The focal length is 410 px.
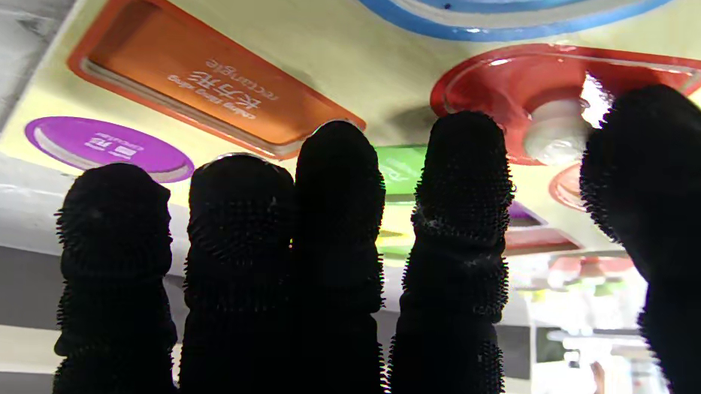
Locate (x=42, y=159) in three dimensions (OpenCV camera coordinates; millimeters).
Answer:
(-108, -13, 136)

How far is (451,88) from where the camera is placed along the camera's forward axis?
86 millimetres

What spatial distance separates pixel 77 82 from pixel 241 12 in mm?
51

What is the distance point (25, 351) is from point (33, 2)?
0.412 metres

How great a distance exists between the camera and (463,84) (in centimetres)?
8.4

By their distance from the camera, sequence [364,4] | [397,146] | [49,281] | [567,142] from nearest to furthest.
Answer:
[364,4]
[567,142]
[397,146]
[49,281]

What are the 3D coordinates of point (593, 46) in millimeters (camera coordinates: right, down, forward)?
(42, -26, 73)

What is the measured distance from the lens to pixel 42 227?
0.268 meters

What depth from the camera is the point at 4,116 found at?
115 mm

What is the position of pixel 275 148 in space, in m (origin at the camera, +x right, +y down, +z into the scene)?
(-0.022, -0.014, 0.118)

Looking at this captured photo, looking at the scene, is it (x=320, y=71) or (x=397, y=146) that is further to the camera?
(x=397, y=146)

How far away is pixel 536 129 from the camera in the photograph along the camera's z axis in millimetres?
90

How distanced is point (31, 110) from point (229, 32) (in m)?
0.072

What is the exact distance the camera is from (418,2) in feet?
0.213

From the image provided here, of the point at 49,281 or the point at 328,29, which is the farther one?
the point at 49,281

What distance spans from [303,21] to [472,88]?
38 millimetres

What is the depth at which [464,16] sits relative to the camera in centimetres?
6.7

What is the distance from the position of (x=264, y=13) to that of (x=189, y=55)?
22mm

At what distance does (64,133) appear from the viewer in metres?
0.115

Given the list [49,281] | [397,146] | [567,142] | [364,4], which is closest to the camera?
[364,4]

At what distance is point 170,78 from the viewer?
0.285ft

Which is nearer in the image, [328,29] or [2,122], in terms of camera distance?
[328,29]
